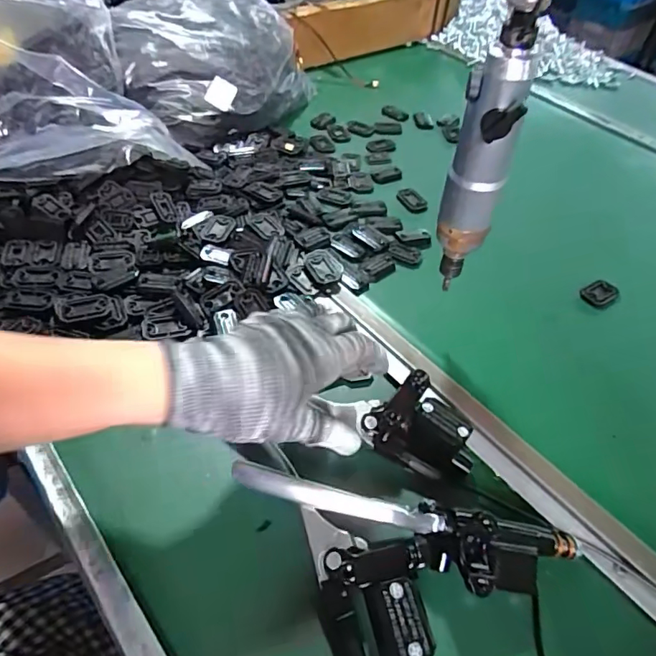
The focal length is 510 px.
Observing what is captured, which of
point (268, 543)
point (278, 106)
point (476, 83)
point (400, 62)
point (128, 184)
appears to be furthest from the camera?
point (400, 62)

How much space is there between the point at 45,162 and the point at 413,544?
48.4 cm

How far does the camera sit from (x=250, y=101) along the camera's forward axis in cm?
66.2

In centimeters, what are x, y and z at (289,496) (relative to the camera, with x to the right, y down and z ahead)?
(-2.6, 11.4, 34.2)

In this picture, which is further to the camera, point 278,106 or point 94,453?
point 278,106

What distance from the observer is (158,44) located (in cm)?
61.6

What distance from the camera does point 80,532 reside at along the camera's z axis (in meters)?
0.334

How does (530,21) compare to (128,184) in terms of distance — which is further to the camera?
(128,184)

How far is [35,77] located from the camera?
553mm

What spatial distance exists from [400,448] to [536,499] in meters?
0.109

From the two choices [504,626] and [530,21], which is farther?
[504,626]

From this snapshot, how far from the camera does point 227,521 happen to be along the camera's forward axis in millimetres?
350

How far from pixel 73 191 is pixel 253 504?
391 mm

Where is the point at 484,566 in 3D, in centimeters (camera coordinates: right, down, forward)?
(9.2, 14.1, 29.9)

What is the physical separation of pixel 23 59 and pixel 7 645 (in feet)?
1.810

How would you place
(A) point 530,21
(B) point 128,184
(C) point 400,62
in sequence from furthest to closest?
(C) point 400,62, (B) point 128,184, (A) point 530,21

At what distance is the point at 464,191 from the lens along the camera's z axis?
0.352 m

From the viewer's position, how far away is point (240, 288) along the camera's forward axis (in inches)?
18.45

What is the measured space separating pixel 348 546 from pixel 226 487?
0.097m

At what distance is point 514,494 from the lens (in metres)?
0.383

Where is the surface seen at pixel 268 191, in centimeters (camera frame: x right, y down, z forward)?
(-7.0, -15.8, 58.8)

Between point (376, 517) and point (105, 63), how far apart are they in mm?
577

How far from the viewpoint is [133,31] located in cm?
61.0
